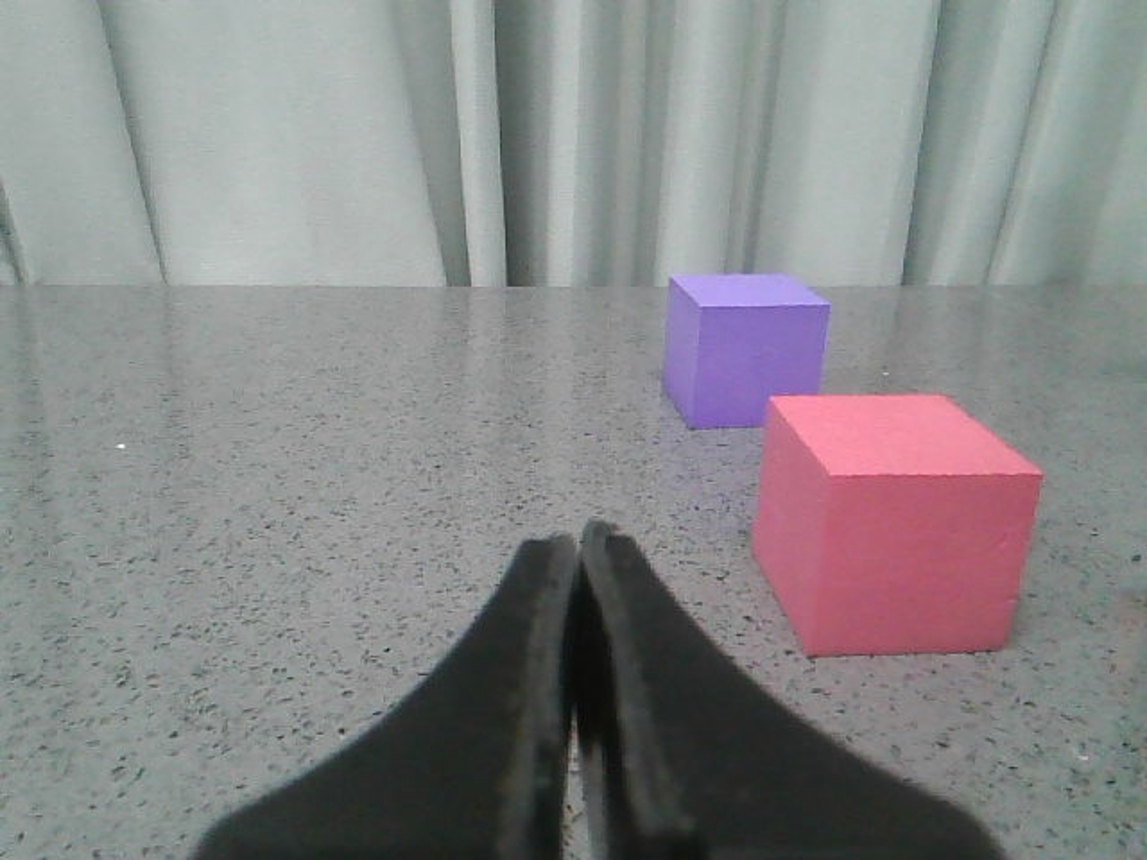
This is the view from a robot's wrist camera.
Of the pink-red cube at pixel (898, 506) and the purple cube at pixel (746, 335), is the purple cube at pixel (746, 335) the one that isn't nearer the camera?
yes

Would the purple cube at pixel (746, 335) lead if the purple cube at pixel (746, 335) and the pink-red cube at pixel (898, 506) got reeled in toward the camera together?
no

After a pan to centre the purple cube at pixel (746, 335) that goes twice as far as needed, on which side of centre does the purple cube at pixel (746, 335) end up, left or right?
left

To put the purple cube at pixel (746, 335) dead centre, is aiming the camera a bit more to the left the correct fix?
no

